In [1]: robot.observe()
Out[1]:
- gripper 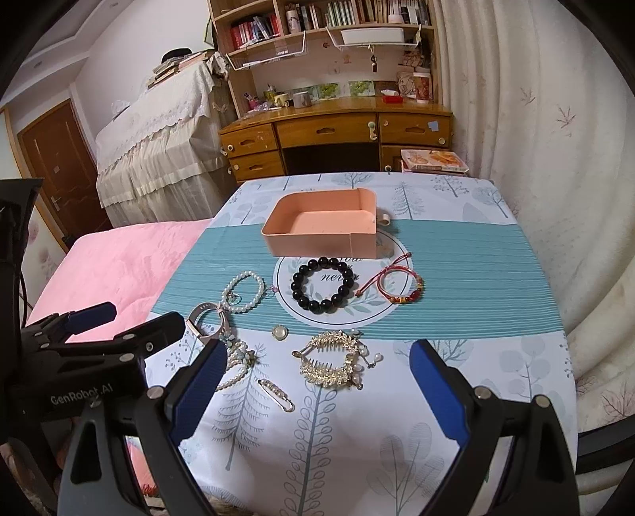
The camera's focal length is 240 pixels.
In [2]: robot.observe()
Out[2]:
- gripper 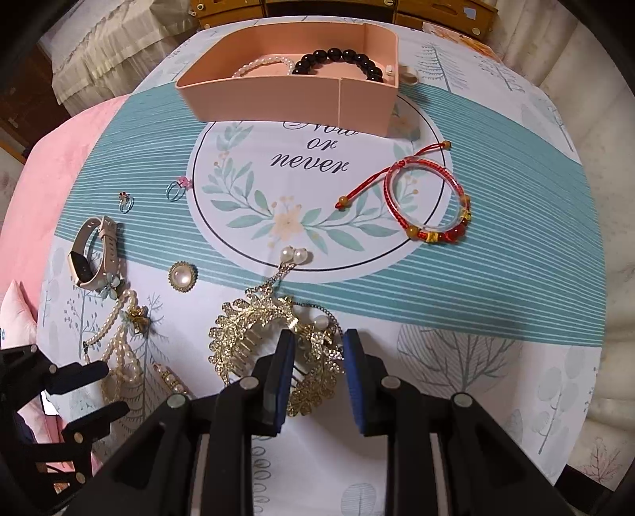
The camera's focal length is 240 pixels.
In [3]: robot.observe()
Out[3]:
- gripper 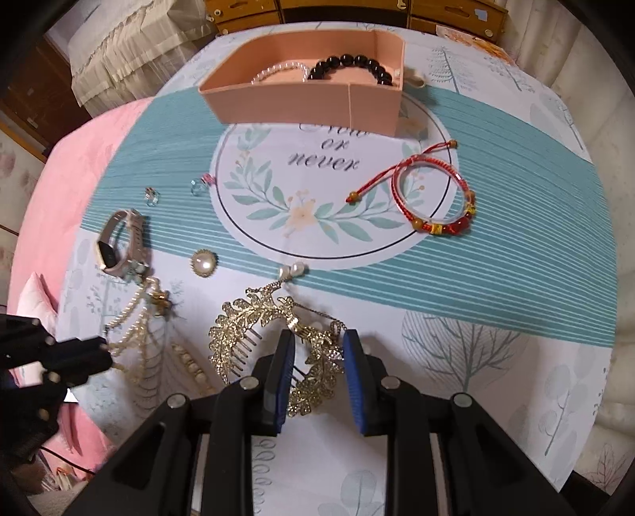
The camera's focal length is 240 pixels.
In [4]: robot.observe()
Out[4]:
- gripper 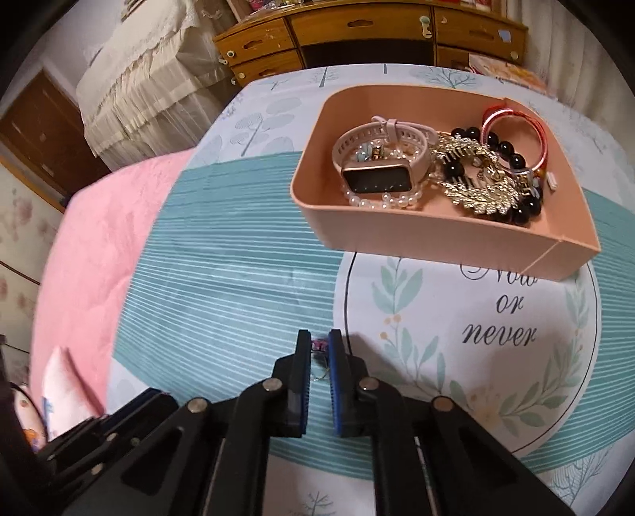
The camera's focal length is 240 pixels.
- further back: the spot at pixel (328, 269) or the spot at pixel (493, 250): spot at pixel (328, 269)
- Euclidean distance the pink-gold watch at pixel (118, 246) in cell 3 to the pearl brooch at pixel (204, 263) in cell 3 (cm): 12.6
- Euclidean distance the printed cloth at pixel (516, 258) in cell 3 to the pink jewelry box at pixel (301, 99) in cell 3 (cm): 20.0
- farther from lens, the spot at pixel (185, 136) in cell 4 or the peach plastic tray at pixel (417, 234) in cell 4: spot at pixel (185, 136) in cell 4
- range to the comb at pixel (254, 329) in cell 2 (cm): 13.1
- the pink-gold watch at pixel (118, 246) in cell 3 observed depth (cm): 18.4
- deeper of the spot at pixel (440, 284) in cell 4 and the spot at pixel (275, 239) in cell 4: spot at pixel (275, 239) in cell 4
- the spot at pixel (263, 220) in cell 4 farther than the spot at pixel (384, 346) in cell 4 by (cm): 5.4
